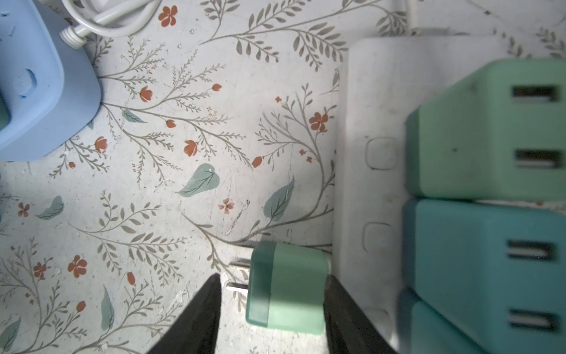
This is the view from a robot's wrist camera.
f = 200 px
If you scatter-plot the objects' pixel coordinates on matplotlib's default y-up axes without inverting them, which of the white power strip at column 393, row 71 or the green plug at column 287, row 268 is plotted higher? -> The green plug.
If pixels are streamed from the bottom row upward, does the white power strip at column 393, row 71 arrive before the green plug at column 287, row 268? -> No.
Which way, right or left, should the robot turn its wrist to bring the white power strip at column 393, row 71 to the middle of the picture? -> Right.
